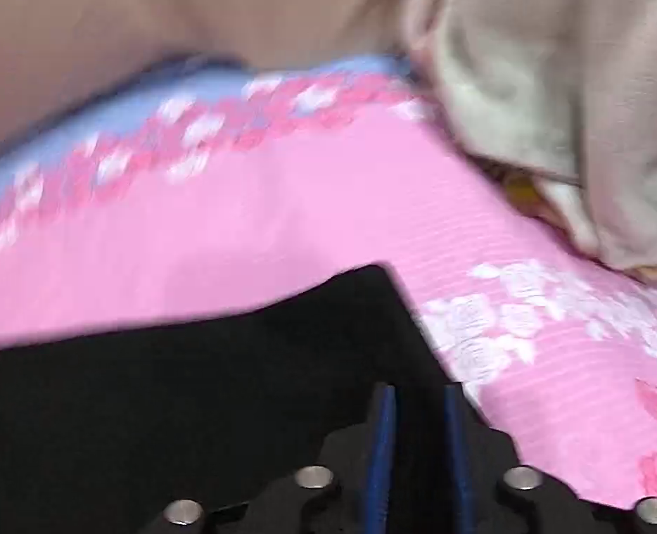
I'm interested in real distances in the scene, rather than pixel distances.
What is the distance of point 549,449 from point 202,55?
0.501 m

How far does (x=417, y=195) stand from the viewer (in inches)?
11.41

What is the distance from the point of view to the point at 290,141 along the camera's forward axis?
0.349 m

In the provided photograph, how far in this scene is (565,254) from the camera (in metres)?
0.277

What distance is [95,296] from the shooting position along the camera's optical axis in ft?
0.841

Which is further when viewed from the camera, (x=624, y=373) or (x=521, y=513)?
(x=624, y=373)

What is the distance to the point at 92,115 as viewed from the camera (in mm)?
447

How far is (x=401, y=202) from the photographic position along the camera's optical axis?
28.7 cm

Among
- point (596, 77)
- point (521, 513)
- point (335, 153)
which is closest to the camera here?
point (521, 513)

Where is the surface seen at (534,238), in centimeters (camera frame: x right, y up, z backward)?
(14.3, 2.1, -27.7)

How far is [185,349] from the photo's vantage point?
22.2 centimetres

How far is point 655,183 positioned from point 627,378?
0.149m

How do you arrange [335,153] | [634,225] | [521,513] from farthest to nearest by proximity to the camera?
[335,153]
[634,225]
[521,513]

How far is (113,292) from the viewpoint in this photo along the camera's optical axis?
10.12 inches

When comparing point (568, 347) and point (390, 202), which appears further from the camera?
point (390, 202)

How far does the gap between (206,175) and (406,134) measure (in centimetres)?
16.6

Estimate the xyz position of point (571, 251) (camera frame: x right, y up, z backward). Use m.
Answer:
(0.175, 0.013, -0.279)

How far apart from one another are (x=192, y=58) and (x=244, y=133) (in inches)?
7.11

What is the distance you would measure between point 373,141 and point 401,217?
9.6 cm

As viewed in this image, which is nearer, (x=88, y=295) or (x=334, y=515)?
(x=334, y=515)

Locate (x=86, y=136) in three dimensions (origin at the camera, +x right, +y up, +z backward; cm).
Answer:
(-28.0, 14.5, -42.0)

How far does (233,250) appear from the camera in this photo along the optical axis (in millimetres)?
270

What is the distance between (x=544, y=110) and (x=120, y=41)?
426 mm
